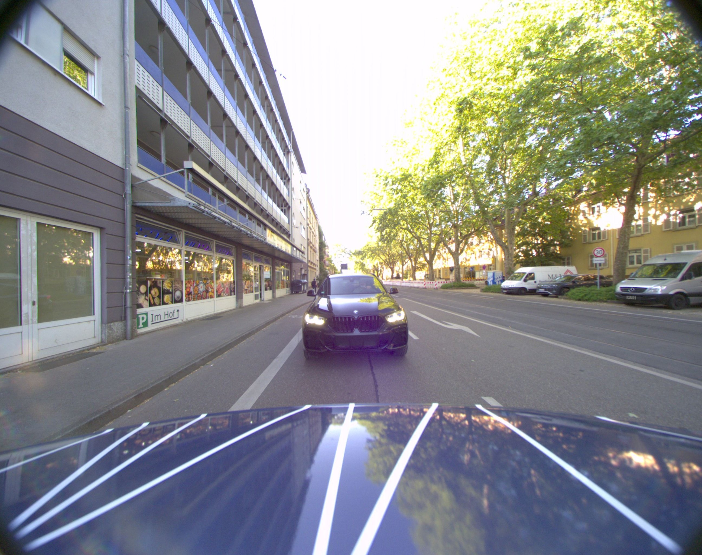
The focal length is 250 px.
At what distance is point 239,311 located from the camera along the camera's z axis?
11694 mm

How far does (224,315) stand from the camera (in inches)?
408

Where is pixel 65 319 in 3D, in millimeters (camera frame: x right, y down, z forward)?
(-5320, 727, 4575)

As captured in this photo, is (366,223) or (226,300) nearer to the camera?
(226,300)

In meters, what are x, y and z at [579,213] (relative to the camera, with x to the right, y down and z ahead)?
(26.68, -7.78, 28.94)

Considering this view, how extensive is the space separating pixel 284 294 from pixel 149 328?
15283 millimetres

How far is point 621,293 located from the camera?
1215 centimetres

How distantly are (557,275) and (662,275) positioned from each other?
311 inches

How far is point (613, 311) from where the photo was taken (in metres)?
11.2

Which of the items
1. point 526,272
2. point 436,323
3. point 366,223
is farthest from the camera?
point 366,223

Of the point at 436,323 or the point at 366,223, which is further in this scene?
the point at 366,223

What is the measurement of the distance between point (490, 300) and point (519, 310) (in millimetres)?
5048

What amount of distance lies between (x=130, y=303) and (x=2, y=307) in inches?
81.9

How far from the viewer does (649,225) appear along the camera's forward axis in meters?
22.4

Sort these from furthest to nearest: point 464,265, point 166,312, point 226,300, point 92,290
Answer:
point 464,265
point 226,300
point 166,312
point 92,290

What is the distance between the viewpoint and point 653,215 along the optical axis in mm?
22088

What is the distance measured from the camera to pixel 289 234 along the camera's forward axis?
24273 millimetres

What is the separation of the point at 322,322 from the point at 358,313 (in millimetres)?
647

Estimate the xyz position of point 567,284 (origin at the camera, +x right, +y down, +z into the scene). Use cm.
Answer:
(1501, 30, 1717)

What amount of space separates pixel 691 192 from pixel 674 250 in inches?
289

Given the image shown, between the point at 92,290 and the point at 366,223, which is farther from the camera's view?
the point at 366,223

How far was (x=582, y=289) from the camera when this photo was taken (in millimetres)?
15436

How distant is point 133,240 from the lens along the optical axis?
20.0 feet
